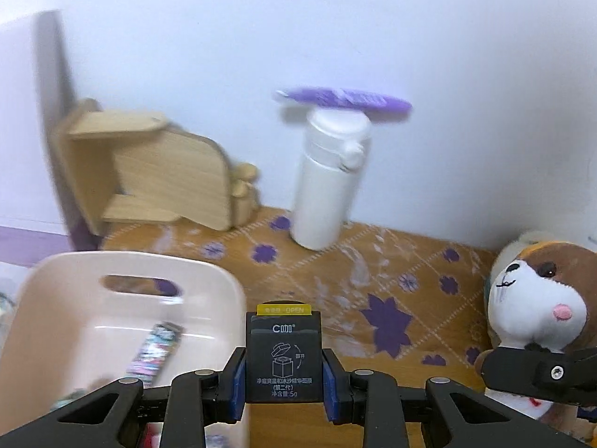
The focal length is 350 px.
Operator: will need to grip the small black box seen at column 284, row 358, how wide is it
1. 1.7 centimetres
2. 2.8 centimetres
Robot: 2
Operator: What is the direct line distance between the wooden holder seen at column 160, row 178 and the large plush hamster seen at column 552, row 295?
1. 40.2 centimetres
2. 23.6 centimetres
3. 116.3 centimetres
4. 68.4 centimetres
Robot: 1
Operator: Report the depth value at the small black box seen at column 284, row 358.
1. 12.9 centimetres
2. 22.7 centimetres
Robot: 1
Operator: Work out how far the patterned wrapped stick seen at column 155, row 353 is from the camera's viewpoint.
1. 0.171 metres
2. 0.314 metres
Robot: 2
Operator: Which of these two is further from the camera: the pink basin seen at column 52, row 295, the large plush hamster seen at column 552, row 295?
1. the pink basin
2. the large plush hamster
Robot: 1
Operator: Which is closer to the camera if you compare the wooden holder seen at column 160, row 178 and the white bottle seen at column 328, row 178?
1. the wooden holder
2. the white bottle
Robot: 2
